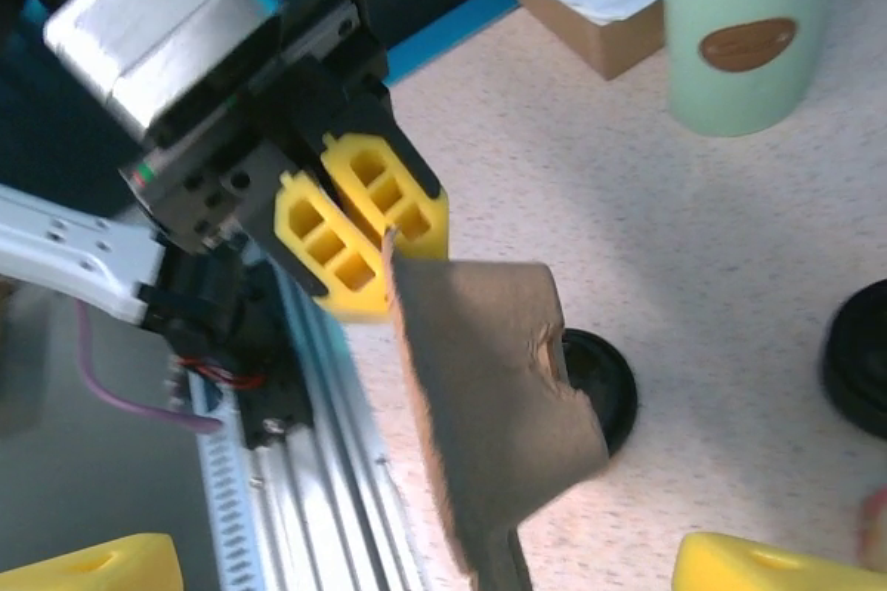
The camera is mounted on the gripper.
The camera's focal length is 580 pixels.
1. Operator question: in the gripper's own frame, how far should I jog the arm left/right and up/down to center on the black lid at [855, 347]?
right 25.1 cm, down 7.4 cm
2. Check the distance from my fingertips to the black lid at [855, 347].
approx. 34.8 cm
